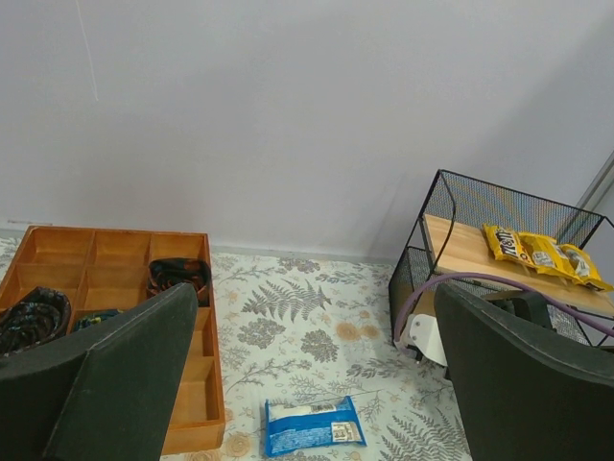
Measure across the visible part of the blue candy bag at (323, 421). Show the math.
True size ≈ 11.4 cm
Edges: (266, 429), (357, 417)
Size in the image = √((357 − 266)² + (429 − 417)²) = 92 px
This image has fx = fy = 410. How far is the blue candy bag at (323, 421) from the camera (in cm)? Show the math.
Depth = focal length × true size / size in the image = 410 × 11.4 / 92 = 50.8 cm
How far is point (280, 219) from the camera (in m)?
0.765
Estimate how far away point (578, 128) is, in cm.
78.0
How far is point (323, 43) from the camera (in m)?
0.598
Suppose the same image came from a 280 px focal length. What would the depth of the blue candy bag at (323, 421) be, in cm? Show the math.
Depth = focal length × true size / size in the image = 280 × 11.4 / 92 = 34.7 cm
